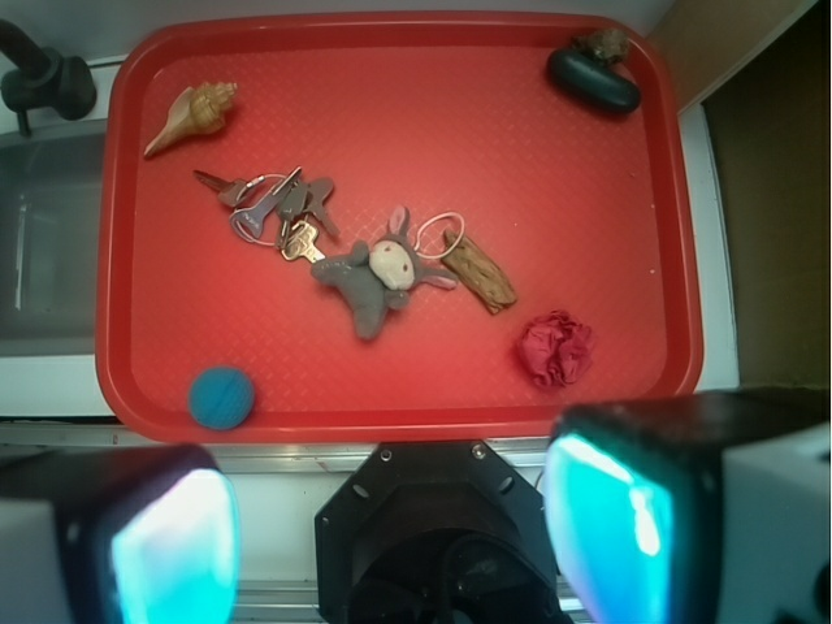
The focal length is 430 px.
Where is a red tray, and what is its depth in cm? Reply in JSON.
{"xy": [520, 155], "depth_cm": 31.4}
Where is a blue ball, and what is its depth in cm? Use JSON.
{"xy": [221, 397], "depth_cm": 27.4}
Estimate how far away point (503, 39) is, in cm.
31.7
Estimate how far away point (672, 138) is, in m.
0.303
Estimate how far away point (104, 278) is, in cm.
29.5
